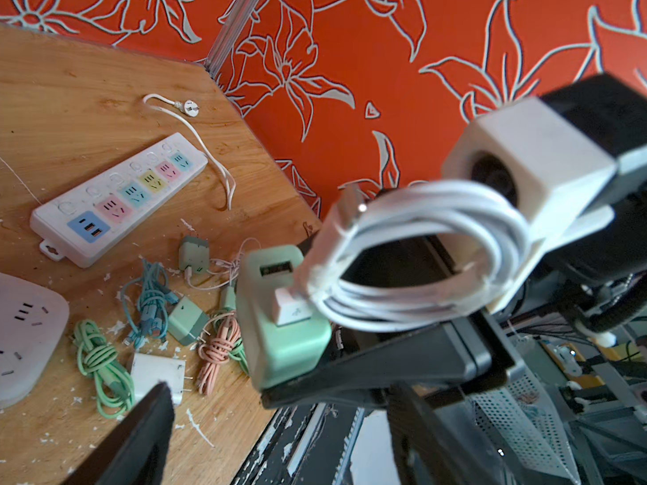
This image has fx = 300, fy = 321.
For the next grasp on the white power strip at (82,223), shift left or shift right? Left, I think.
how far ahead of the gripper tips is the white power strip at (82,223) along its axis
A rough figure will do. Looks like 10 inches.
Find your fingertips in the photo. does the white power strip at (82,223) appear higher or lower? In the photo, the white power strip at (82,223) appears higher than the fingertips.
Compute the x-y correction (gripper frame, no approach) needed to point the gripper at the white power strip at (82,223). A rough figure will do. It's 9 inches to the left and 3 inches down in the gripper's frame.
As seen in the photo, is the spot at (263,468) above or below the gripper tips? The spot at (263,468) appears below the gripper tips in the photo.
